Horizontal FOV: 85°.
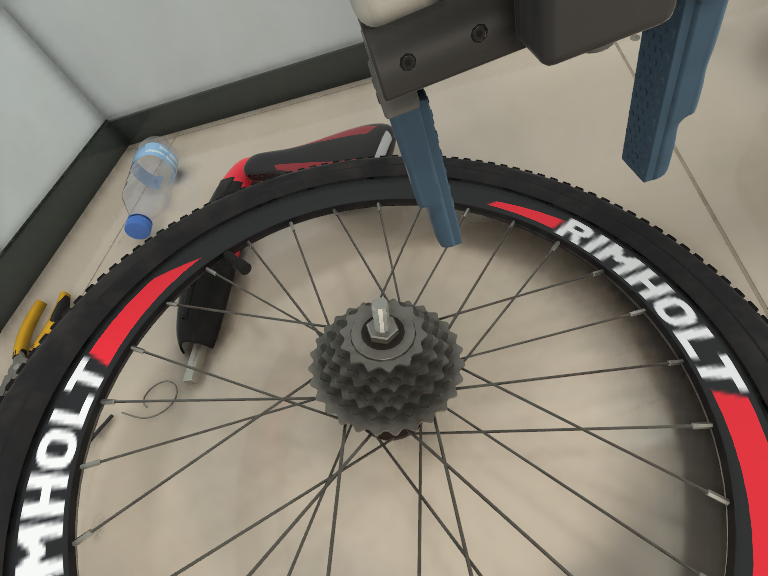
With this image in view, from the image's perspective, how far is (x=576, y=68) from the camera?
0.57m

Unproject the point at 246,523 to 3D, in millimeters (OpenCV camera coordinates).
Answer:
(-115, 197, 348)

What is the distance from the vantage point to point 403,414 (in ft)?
0.78

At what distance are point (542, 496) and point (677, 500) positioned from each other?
83 mm

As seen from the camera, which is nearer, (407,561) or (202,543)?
(407,561)

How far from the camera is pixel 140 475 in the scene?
0.41 metres

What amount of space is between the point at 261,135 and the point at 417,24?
0.70 m

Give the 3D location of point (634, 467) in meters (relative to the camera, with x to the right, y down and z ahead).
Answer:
(0.175, 0.125, 0.290)

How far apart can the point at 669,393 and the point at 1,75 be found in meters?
1.01

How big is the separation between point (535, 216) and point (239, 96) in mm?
649

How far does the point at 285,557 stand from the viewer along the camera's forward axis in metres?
0.32

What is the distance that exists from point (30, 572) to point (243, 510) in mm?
157

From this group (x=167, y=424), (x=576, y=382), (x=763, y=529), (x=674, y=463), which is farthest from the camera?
(x=167, y=424)

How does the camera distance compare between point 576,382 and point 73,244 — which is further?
point 73,244

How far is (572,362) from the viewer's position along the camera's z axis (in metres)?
0.34

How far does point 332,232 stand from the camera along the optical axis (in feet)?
1.74

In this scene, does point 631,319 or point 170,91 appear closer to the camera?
point 631,319

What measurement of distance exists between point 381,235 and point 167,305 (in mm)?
246

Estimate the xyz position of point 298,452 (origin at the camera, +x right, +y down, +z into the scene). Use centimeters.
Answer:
(-7.6, 14.7, 37.1)

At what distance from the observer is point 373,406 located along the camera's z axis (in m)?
0.24

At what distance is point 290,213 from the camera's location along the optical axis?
0.41 meters

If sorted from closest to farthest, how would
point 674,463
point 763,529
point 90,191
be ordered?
point 763,529
point 674,463
point 90,191

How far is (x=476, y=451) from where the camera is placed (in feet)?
1.07
